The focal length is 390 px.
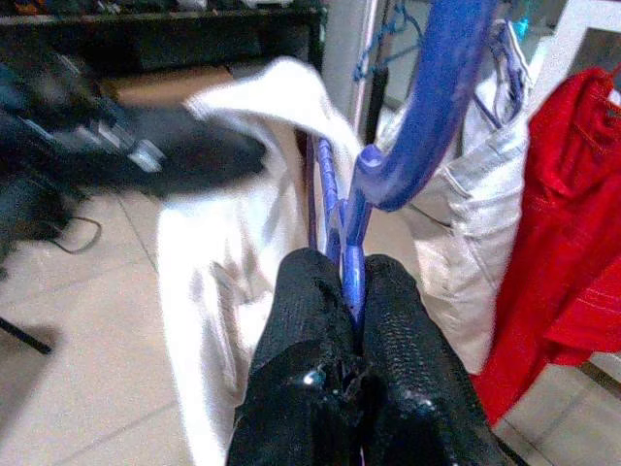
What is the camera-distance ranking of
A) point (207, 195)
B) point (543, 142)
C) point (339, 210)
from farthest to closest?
point (543, 142) > point (207, 195) > point (339, 210)

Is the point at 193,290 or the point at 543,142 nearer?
the point at 193,290

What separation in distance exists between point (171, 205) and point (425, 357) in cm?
11.1

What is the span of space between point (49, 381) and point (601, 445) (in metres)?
1.26

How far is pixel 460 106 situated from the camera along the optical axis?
0.169 feet

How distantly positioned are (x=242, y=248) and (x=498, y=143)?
1.305 ft

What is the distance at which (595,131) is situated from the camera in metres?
0.47

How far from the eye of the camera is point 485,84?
0.58 meters

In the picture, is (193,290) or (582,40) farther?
(582,40)

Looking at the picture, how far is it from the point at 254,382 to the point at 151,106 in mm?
113

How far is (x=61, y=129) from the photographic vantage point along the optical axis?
12.3 cm

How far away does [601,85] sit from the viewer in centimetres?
48.5

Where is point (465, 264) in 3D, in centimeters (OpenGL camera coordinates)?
(22.0, -5.0, -55.9)

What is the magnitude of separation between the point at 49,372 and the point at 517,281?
1036 mm

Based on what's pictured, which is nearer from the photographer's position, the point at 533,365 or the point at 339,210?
the point at 339,210

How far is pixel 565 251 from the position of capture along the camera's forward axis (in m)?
0.49

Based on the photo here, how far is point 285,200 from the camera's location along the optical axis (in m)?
0.16

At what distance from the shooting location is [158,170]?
133mm

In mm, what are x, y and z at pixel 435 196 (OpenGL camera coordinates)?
(174, 46, -551)

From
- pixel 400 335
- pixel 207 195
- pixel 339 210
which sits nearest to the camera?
pixel 400 335

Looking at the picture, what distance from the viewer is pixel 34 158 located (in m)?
0.12

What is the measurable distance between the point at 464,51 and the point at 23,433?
3.620 ft

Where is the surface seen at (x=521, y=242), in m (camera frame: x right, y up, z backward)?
(0.304, -0.018, -0.567)
